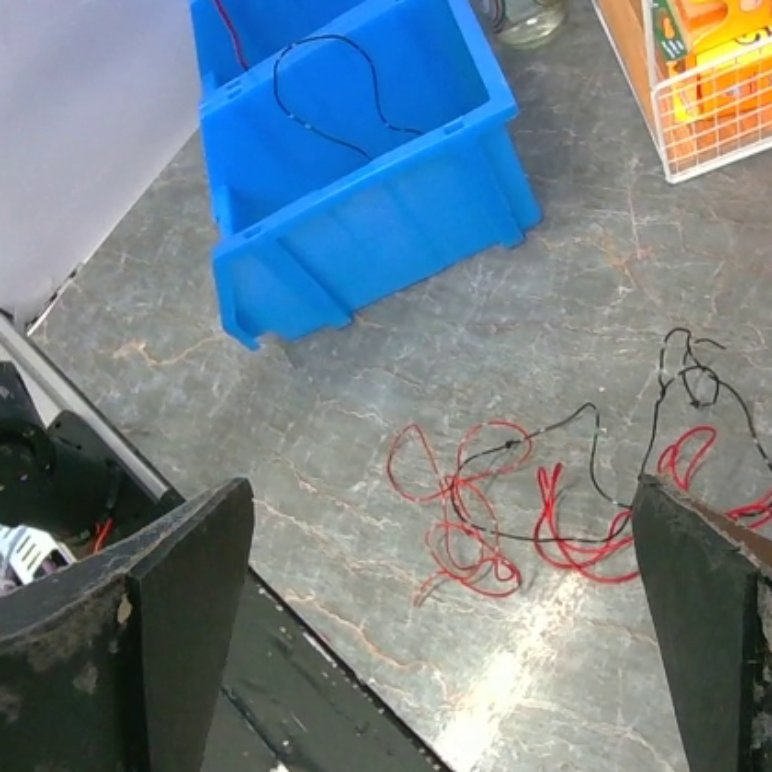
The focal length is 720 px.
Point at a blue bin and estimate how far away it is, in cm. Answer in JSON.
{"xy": [329, 230], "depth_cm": 44.6}
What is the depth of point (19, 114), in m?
0.658
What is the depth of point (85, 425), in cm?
58.3
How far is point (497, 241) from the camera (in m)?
0.496
